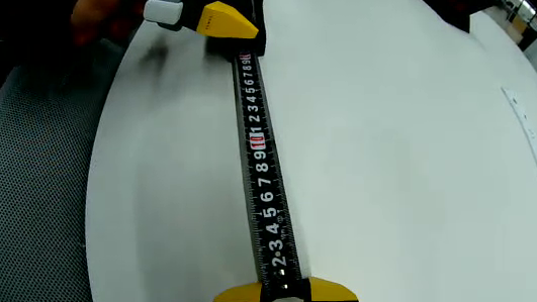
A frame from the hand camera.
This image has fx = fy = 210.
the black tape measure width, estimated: 0.021 meters.
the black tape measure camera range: 0.114 meters.
